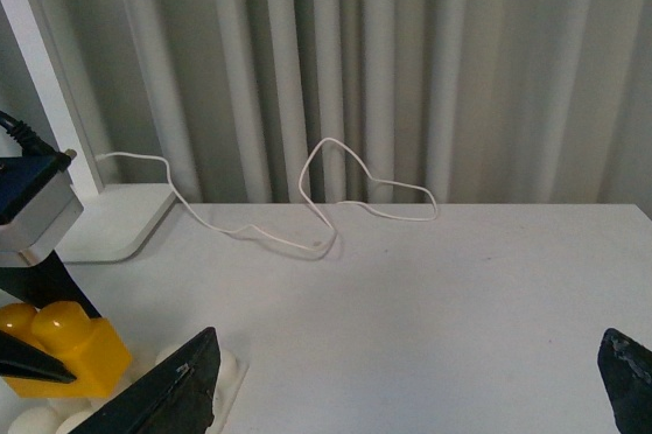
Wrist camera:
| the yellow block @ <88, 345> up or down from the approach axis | down |
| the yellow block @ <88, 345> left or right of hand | left |
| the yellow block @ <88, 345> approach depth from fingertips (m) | 0.112 |
